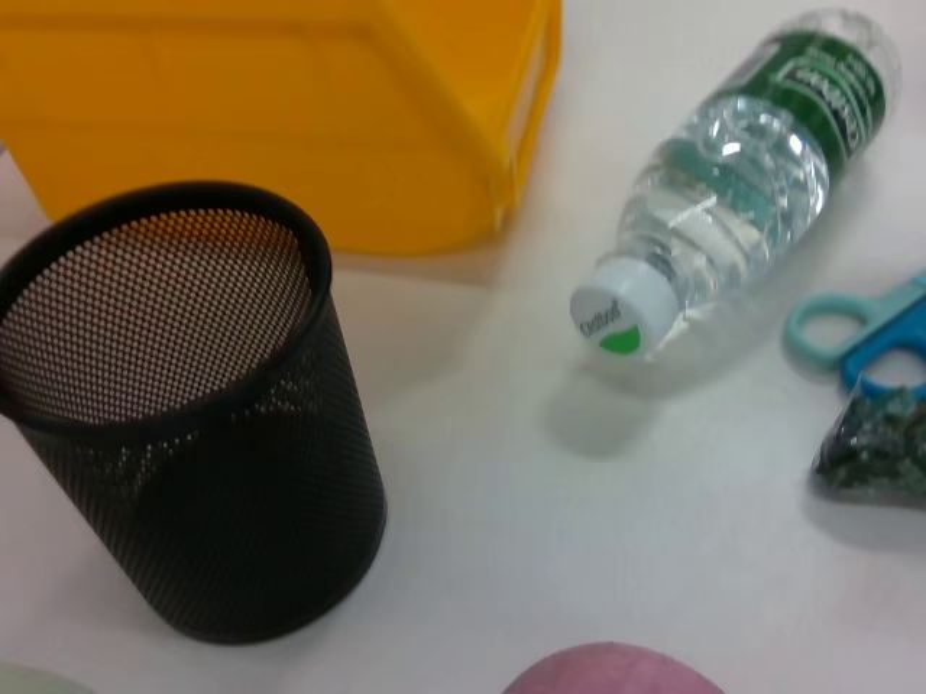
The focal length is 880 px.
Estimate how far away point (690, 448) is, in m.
0.283
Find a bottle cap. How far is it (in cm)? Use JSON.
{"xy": [625, 310], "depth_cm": 27.2}
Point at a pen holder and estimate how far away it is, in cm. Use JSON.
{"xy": [178, 386], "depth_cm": 25.2}
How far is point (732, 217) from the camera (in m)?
0.292
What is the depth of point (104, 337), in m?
0.235
